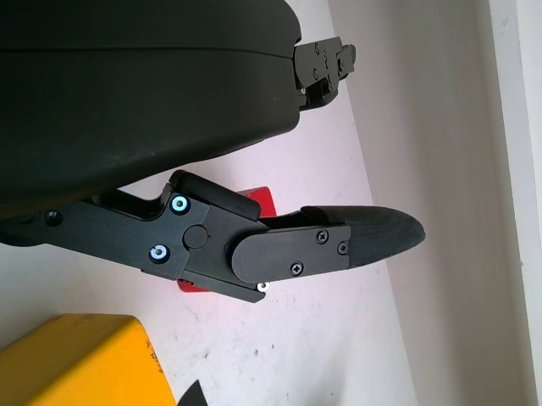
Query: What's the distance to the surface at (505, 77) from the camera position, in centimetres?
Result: 36.4 centimetres
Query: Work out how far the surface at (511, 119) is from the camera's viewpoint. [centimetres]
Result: 37.1 centimetres
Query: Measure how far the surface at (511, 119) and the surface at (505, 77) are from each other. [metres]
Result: 0.047 metres
